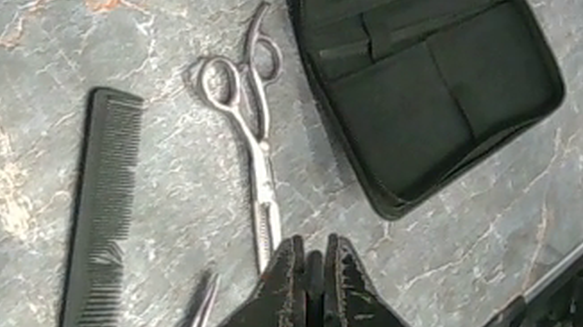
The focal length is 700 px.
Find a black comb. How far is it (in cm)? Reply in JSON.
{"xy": [102, 218], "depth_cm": 32.2}
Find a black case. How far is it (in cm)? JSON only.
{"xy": [428, 58], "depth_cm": 45.9}
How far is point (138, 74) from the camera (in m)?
0.331
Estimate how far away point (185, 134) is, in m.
0.351
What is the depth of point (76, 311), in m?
0.315
